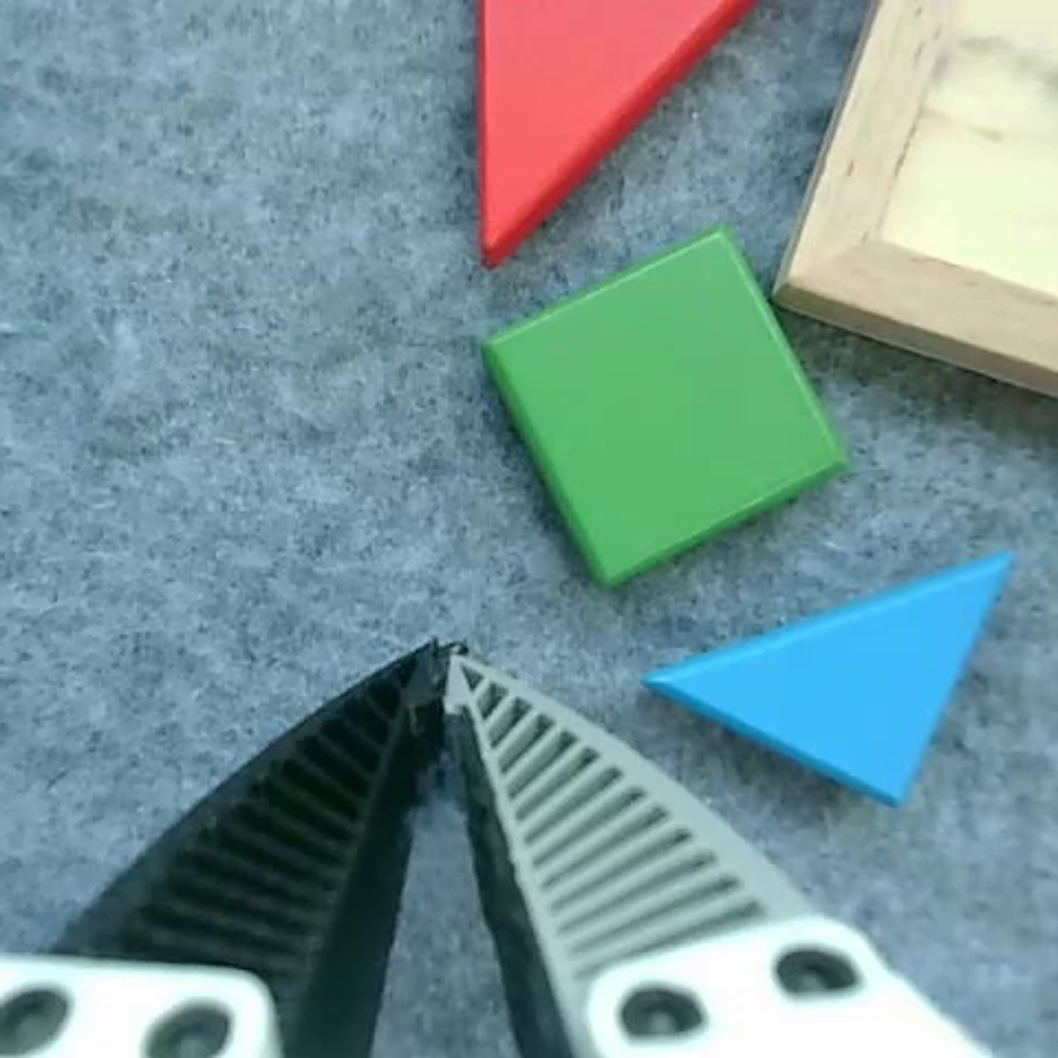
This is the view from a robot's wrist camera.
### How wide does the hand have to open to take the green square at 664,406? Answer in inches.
It measures about 1.4 in.

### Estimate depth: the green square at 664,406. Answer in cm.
Estimated at 12.5 cm.

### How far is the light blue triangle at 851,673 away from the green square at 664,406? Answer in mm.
Close to 40 mm.

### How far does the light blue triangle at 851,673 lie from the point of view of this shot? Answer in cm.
Close to 12.3 cm.

